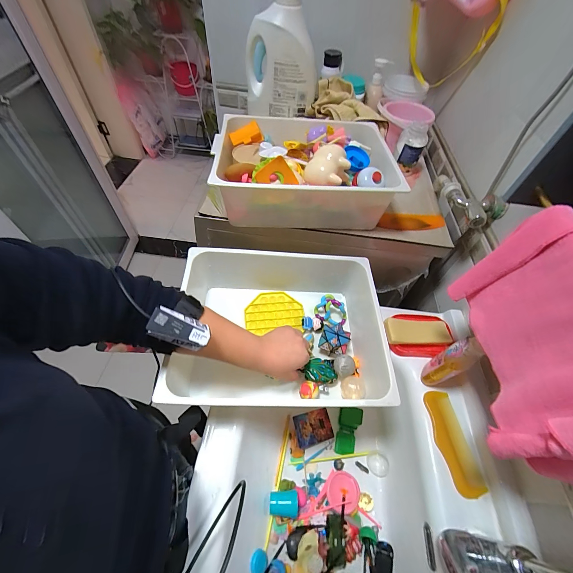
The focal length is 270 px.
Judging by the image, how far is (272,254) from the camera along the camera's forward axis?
1.793 ft

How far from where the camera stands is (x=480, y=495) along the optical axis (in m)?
0.43

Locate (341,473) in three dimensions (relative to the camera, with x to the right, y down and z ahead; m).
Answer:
(0.110, 0.375, 0.543)

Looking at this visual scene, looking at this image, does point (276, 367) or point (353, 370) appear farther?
point (353, 370)

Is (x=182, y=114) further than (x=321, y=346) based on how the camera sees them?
Yes

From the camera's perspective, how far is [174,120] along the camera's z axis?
227.3 centimetres

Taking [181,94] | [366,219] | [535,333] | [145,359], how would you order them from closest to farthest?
[535,333] < [366,219] < [145,359] < [181,94]

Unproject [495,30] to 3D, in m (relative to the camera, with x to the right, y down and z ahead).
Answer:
(0.474, -0.580, 0.611)

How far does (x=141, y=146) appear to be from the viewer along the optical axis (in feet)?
7.77

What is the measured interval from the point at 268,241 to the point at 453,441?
0.53 metres

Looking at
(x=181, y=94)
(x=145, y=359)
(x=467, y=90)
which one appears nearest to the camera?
(x=467, y=90)

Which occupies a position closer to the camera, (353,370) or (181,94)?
(353,370)

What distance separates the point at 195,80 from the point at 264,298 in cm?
220.9

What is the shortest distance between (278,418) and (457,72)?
0.99 metres

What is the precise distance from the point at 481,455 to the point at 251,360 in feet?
1.39

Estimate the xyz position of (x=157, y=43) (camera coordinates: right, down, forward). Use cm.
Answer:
(-90.6, -170.1, 189.3)

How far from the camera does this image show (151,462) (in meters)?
0.31

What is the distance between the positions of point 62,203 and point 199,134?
5.088ft

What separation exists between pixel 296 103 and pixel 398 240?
51.8cm

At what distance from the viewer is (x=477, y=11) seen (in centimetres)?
58.3

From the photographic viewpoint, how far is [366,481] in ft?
1.81

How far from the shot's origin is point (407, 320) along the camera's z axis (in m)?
0.57

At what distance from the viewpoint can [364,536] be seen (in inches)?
19.08
